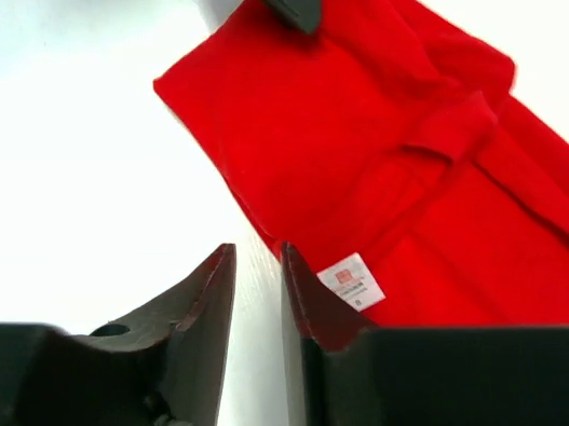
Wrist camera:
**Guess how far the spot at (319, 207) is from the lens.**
26.0 cm

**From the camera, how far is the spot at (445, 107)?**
24.1 cm

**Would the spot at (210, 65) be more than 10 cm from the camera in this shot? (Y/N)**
Y

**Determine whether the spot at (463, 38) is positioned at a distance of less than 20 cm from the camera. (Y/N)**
N

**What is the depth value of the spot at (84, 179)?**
32.3 cm

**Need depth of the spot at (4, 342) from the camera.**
3.3 cm

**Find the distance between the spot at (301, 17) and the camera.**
22.8 cm

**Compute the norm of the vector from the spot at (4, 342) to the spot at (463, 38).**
27.9 cm

